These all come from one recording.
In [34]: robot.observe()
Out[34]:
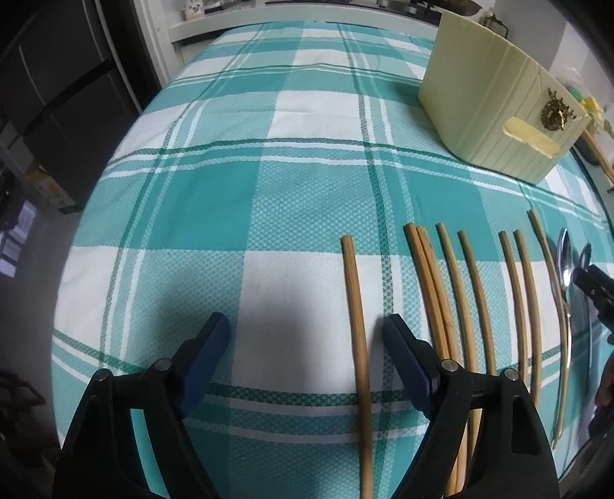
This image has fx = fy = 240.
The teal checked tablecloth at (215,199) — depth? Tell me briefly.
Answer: About 14.5 centimetres.
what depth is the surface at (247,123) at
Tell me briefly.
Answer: Depth: 17.7 centimetres.
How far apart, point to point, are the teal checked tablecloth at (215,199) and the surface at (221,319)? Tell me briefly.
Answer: Roughly 8.1 centimetres in a straight line.
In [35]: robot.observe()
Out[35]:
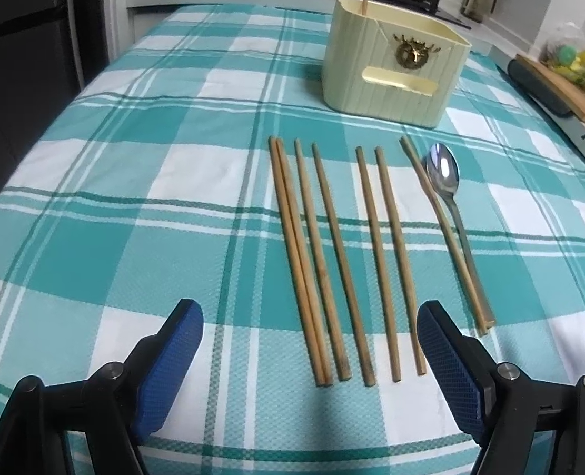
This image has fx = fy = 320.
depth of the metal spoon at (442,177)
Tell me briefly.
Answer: Somewhere near 29.2 centimetres.
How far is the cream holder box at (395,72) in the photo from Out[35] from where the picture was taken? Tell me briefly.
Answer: I'd estimate 31.8 centimetres.
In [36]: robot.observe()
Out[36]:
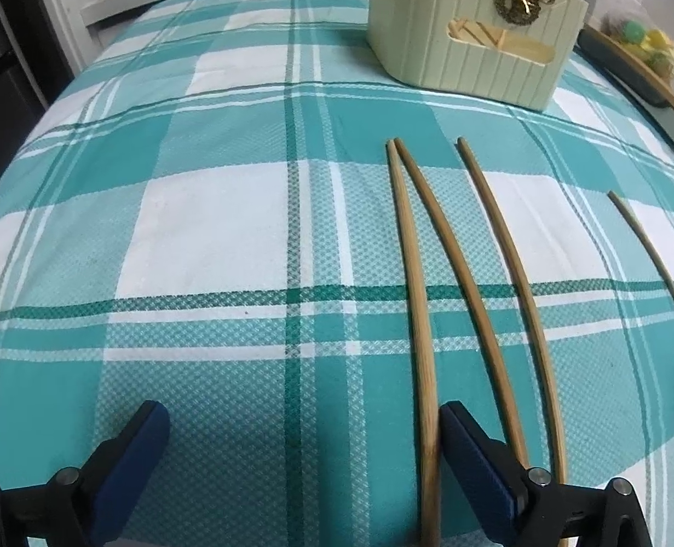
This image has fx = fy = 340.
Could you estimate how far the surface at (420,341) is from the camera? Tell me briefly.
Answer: 12.1 centimetres from the camera.
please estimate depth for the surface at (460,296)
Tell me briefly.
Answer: It's roughly 13.5 centimetres from the lens.
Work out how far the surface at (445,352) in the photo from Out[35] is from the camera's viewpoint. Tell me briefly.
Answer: Roughly 8.4 centimetres.
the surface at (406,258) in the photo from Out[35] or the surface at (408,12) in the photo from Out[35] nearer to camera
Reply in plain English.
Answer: The surface at (406,258) in the photo from Out[35], by the look of it.
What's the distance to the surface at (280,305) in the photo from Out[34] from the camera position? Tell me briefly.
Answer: It's about 11.9 centimetres away.
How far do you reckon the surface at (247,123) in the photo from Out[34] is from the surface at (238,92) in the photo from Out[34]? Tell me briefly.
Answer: Just about 6.9 centimetres.
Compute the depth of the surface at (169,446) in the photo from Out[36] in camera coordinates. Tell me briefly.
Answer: That's 9.5 centimetres.
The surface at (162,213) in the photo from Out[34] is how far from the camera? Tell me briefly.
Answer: 14.2 centimetres from the camera.
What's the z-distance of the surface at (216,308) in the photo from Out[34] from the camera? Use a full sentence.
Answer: The camera is 11.8 centimetres from the surface at (216,308) in the photo from Out[34].
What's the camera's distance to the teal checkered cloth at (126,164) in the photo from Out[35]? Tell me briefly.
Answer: 26.7 centimetres from the camera.
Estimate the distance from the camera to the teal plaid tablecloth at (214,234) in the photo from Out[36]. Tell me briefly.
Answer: Roughly 14.3 centimetres from the viewpoint.
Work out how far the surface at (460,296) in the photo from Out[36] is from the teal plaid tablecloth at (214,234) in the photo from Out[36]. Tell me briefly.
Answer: Looks like 10.9 centimetres.
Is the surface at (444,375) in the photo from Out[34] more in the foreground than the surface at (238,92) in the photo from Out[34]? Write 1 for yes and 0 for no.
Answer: 1
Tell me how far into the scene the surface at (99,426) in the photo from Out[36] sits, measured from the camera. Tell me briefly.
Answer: Approximately 9.5 centimetres.
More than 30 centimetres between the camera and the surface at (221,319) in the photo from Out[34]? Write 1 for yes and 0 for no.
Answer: 0
